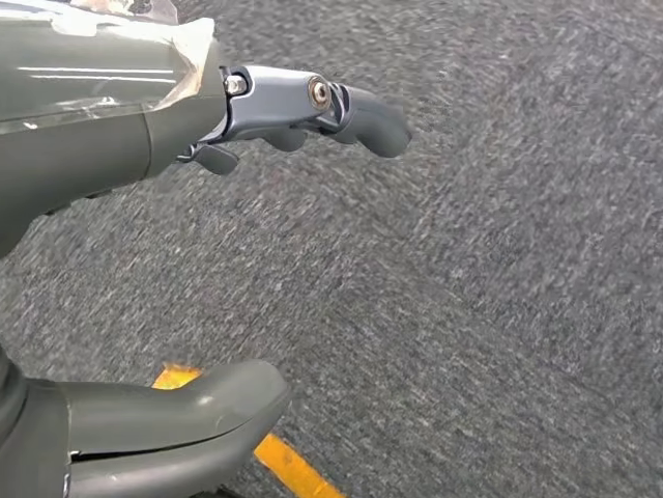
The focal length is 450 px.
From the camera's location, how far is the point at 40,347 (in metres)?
0.633

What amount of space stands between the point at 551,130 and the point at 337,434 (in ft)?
1.808

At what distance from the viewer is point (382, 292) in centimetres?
65.6

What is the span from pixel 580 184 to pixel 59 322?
2.645 ft

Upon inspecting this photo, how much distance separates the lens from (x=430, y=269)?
0.663 meters

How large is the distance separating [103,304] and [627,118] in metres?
0.840

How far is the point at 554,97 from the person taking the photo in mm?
712

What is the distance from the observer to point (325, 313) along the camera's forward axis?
64.9cm

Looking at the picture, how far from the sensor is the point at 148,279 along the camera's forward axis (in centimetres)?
65.3

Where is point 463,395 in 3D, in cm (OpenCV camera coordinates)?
(18.2, 20.4, 63.2)

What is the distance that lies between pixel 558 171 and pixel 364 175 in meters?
0.289

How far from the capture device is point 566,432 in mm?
626

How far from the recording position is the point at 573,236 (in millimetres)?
674

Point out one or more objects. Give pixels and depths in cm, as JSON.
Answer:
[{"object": "grey carpet", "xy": [529, 259], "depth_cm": 66.7}]

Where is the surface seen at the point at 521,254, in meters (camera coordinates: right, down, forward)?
(0.273, 0.008, 0.668)
